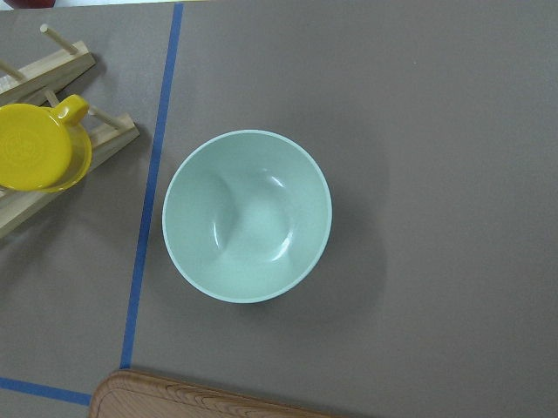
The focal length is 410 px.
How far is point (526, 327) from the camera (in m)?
0.31
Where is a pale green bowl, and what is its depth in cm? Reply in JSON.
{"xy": [247, 208], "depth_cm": 36.5}
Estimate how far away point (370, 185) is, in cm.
35.3
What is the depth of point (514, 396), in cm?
30.6
